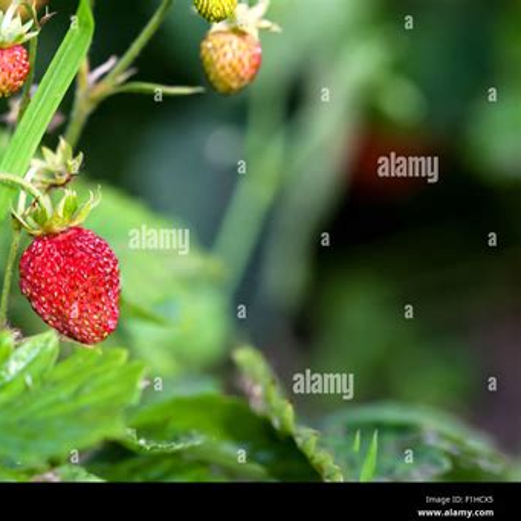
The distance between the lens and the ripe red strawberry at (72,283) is 261 millimeters.
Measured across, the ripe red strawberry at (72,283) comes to 14 millimeters.
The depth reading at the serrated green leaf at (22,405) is 243 millimeters.
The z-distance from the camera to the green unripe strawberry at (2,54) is 256 millimeters.
